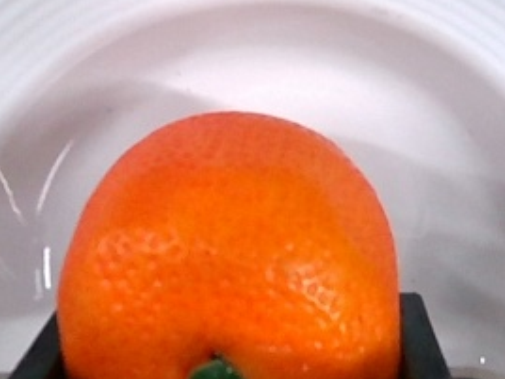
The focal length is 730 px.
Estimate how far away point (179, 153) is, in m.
0.13
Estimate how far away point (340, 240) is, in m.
0.12
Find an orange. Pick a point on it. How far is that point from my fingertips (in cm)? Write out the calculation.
Where the fingertips would meet: pixel (244, 359), depth: about 16.4 cm
Orange: pixel (228, 302), depth: about 11.7 cm
Forward = object depth - fingertip depth = 11.7 - 16.4 = -4.7 cm
Right of the fingertips: about 0.1 cm
Down from the fingertips: about -2.7 cm
Total distance = sqrt(forward^2 + right^2 + down^2) = sqrt((-4.7)^2 + 0.1^2 + (-2.7)^2) = 5.4 cm
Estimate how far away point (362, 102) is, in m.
0.19
